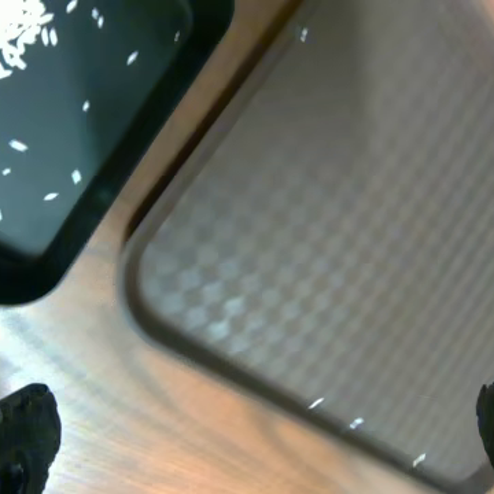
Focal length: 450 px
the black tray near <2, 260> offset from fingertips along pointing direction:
12.6 cm.
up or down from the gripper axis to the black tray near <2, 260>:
Down.
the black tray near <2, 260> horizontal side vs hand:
Left.
